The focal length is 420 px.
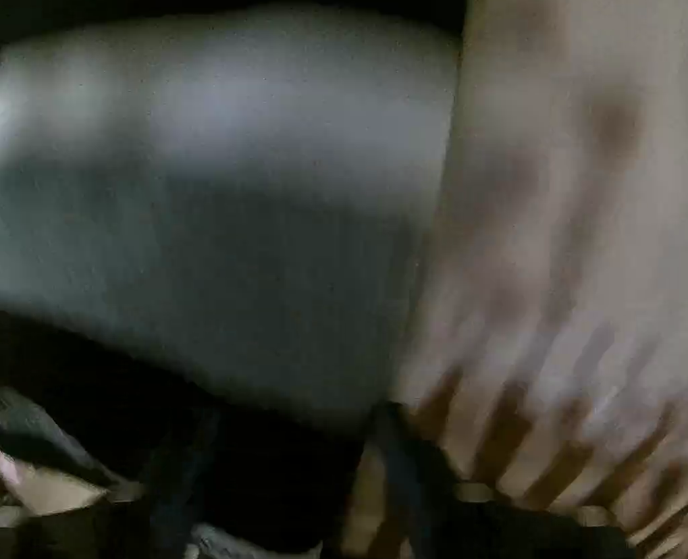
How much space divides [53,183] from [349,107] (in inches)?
3.60

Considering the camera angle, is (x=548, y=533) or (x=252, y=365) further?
(x=252, y=365)

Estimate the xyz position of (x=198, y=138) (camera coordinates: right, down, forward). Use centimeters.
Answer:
(-3.4, -3.4, 9.1)

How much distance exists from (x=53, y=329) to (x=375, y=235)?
0.123 meters

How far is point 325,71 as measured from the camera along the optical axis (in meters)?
0.082

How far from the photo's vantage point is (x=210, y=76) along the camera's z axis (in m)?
0.084

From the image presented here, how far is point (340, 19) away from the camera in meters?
0.080

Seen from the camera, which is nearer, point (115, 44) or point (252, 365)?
point (115, 44)

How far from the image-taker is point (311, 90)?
0.276 ft

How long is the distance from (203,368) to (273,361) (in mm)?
25

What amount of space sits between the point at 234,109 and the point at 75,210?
0.061 m

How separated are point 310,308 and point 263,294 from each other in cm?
1.3

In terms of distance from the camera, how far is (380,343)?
0.345 feet

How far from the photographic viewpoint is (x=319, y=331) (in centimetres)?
10.9

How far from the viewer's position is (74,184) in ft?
0.332

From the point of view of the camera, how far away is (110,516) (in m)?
0.064

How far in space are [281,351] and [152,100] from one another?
7.6 cm

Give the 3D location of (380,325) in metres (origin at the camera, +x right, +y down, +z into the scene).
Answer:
(0.009, 0.011, 0.104)

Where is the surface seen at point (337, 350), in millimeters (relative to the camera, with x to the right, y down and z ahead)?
(-2, 19, 109)

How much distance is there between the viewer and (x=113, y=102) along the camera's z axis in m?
0.089
